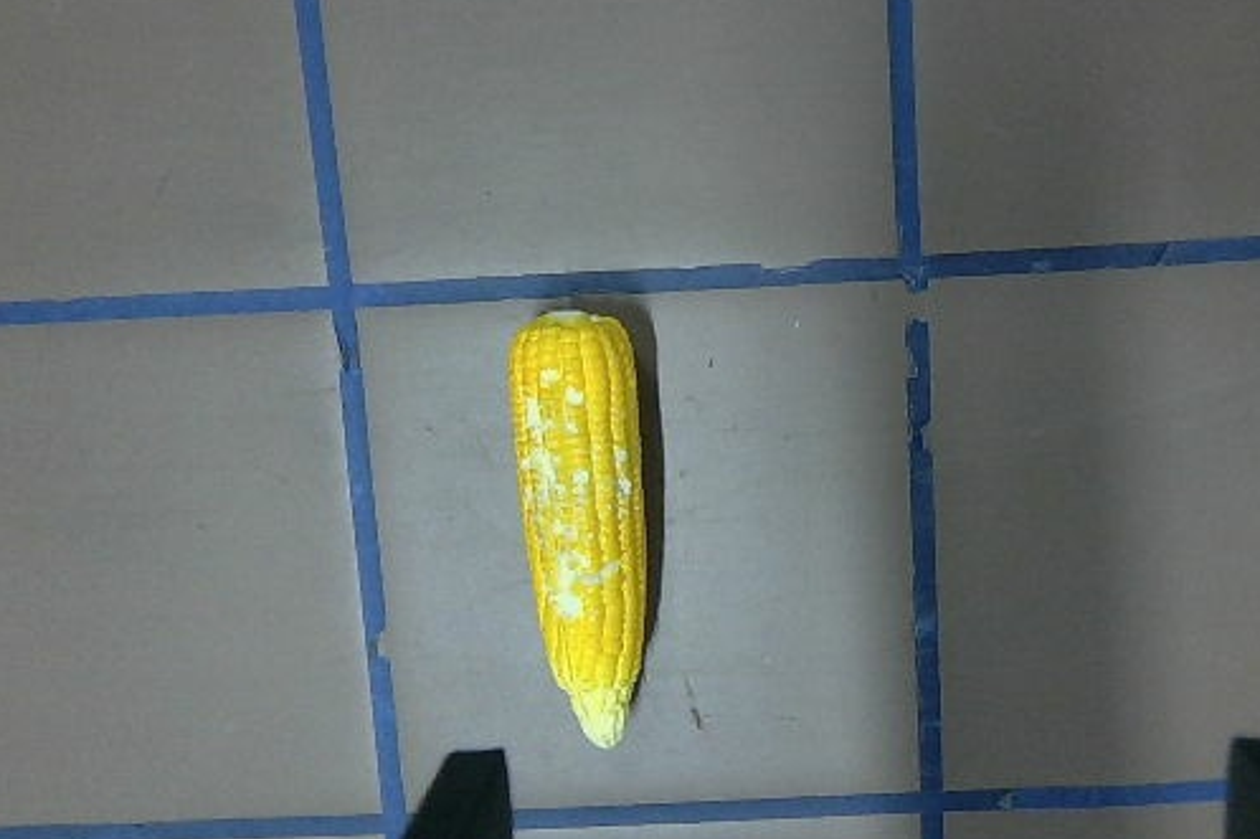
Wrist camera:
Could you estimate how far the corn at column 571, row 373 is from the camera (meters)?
~0.441 meters.
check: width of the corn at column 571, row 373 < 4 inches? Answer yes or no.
Yes.
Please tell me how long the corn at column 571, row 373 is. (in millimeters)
~180 millimeters.
